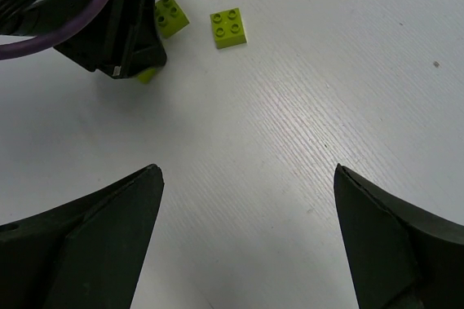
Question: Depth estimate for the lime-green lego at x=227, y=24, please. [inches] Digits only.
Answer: 13.0

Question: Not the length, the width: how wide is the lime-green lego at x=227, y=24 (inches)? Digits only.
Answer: 1.2

